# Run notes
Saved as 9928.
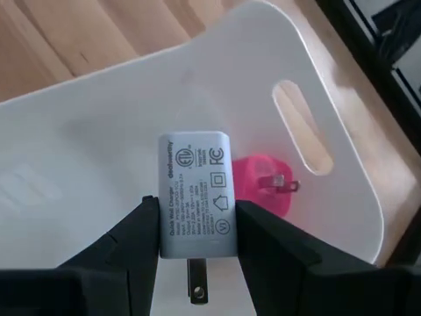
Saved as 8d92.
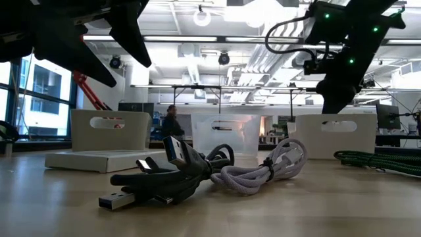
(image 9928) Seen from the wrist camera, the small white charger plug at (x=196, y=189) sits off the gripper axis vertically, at 1.1cm up.
